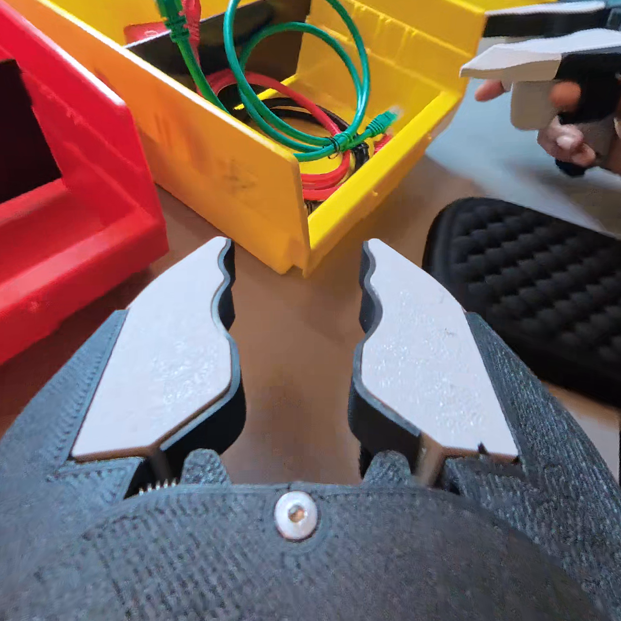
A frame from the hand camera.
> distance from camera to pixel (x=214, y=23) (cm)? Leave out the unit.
22.0
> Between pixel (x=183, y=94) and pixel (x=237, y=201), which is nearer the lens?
pixel (x=183, y=94)
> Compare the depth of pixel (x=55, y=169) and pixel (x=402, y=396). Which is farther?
pixel (x=55, y=169)
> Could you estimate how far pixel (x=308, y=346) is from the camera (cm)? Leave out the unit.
20.9
